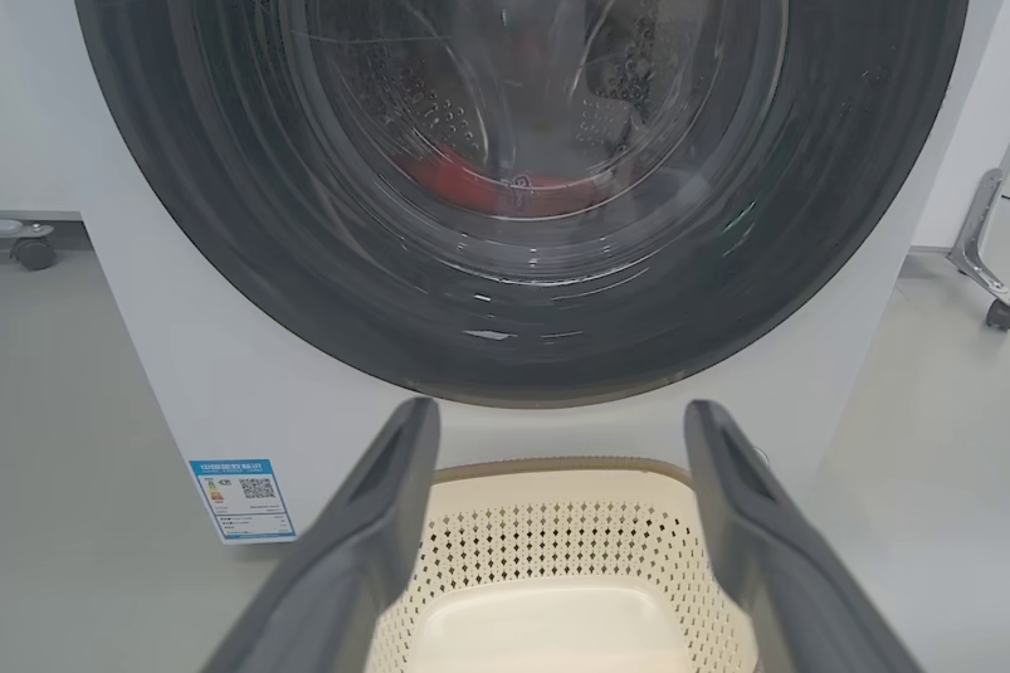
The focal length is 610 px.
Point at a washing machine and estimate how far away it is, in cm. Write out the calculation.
Position in the image: (487, 123)
Edges: (81, 208), (918, 208)
Apparent span = 918 - 81 = 837 px
True span ≈ 54.8 cm
Depth = focal length · true span / apparent span = 610 · 54.8 / 837 = 39.9 cm
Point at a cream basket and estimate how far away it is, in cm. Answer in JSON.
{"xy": [565, 656], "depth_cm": 50.5}
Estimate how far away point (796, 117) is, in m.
0.365
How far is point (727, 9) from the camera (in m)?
0.373
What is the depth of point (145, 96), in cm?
28.9
